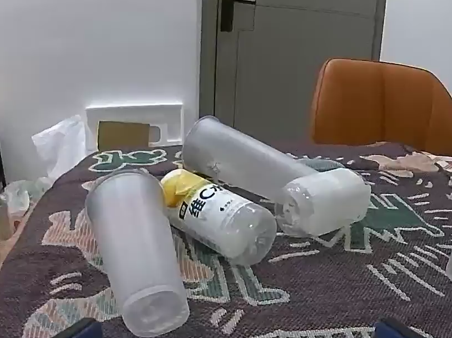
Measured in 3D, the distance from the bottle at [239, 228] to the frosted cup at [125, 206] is 4.3 inches.
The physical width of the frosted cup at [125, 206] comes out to 2.5 inches.
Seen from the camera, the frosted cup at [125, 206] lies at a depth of 14.4 inches.
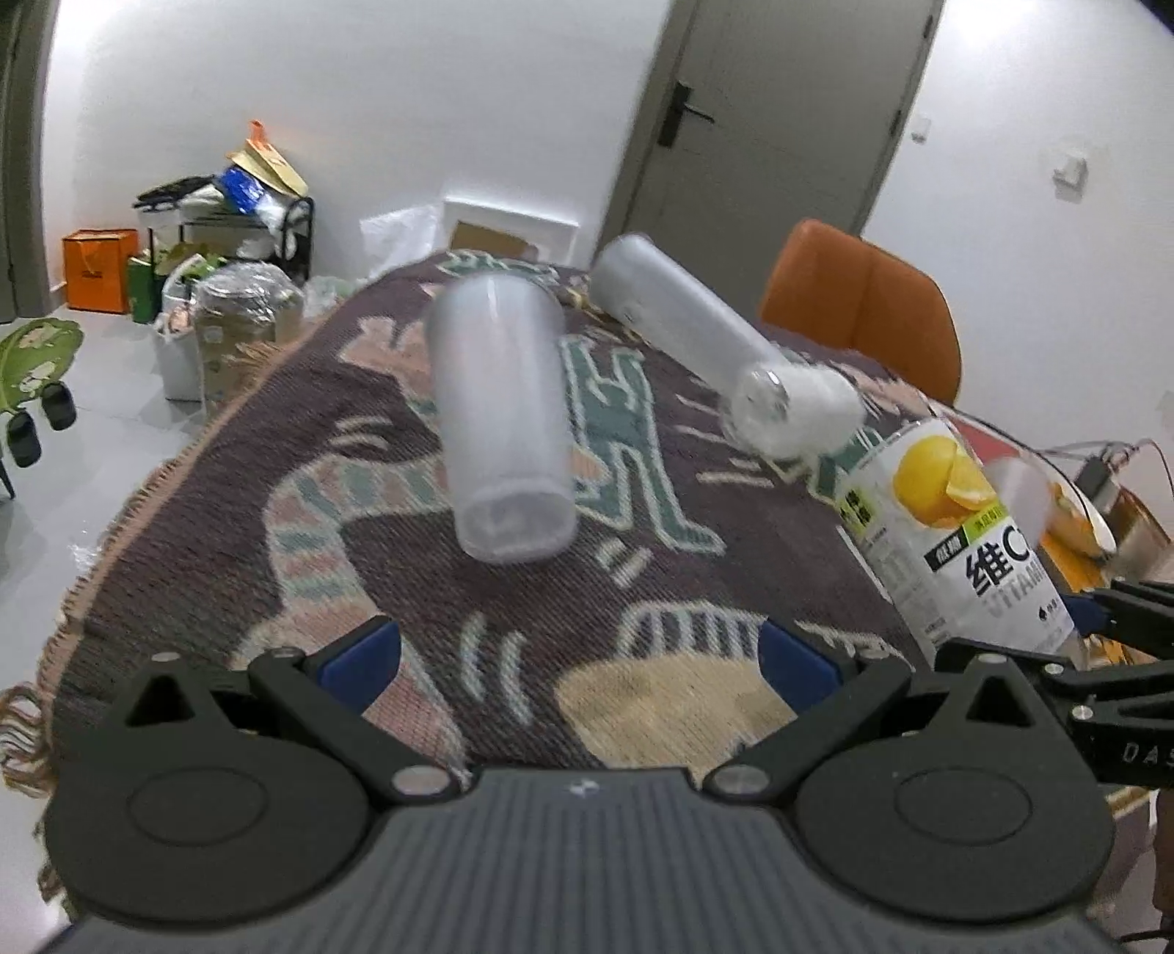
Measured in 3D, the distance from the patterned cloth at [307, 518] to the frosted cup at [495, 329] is 5.2 inches.
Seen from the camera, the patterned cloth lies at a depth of 9.2 inches.
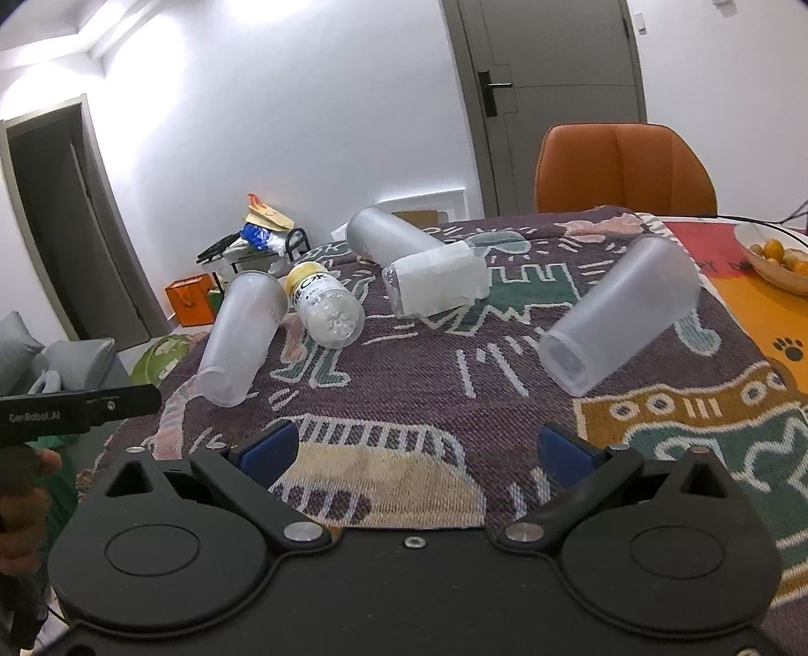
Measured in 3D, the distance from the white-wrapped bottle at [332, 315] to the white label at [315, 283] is 2.0 inches.
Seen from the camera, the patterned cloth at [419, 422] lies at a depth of 11.2 inches.
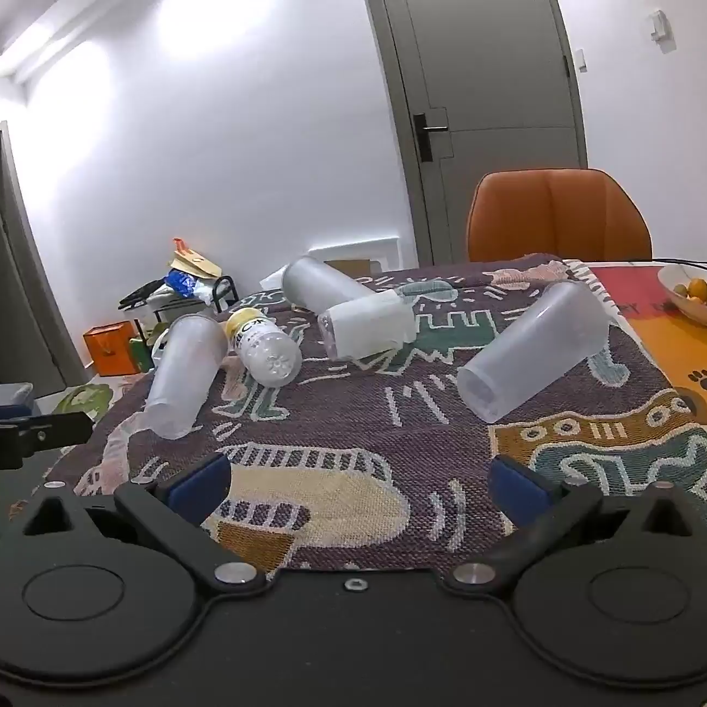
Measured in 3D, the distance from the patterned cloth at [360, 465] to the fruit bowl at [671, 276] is 21.5 inches.
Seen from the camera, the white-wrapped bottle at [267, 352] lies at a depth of 17.5 inches.
